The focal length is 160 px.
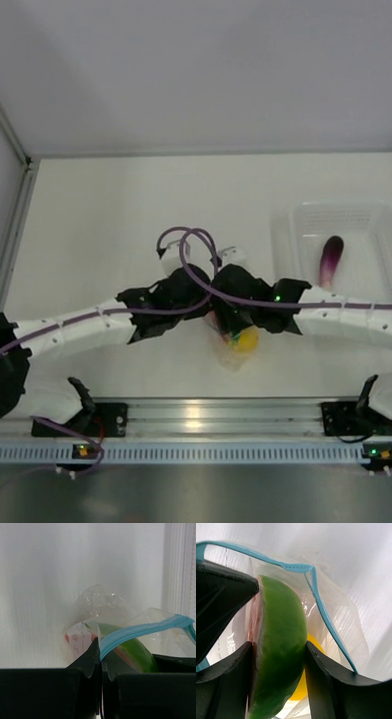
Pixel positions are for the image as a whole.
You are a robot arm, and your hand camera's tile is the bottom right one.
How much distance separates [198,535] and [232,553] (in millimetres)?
52

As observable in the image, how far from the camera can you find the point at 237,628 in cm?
22.5

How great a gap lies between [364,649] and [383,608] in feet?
0.19

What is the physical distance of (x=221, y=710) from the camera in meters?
0.06

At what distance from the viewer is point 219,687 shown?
0.193 feet

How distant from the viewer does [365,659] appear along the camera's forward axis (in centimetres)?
22.9

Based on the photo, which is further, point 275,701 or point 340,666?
point 275,701

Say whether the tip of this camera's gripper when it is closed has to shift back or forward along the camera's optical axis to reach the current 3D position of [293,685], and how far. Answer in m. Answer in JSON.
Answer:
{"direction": "back", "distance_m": 0.027}

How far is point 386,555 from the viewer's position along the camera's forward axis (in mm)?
198

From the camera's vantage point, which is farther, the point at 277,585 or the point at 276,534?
the point at 276,534

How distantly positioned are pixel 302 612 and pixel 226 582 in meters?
0.07

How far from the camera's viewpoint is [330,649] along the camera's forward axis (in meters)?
0.23

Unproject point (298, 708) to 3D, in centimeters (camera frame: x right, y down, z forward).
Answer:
(0.7, 13.1, 23.9)

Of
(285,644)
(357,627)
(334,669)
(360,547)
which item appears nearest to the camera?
(334,669)

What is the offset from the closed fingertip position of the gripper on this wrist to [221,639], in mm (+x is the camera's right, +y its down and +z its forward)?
(-95, 7, 85)

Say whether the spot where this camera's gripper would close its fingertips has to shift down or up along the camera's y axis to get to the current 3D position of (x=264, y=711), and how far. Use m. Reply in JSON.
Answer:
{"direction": "down", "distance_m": 0.044}

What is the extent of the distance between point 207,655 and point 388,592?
0.887 feet

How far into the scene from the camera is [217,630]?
0.329 feet

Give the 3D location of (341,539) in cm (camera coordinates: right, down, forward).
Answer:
(5.7, -9.7, 19.6)

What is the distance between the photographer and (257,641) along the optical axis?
111 mm

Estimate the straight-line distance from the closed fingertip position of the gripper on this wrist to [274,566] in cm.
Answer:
10.7

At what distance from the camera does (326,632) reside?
0.22 metres

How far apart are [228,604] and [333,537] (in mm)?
157

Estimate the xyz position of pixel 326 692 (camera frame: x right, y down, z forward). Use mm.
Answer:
(15, 33, 74)

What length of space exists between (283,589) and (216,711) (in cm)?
9.6

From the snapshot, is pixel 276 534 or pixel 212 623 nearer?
pixel 212 623

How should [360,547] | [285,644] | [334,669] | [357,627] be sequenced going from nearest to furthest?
[334,669] < [285,644] < [360,547] < [357,627]
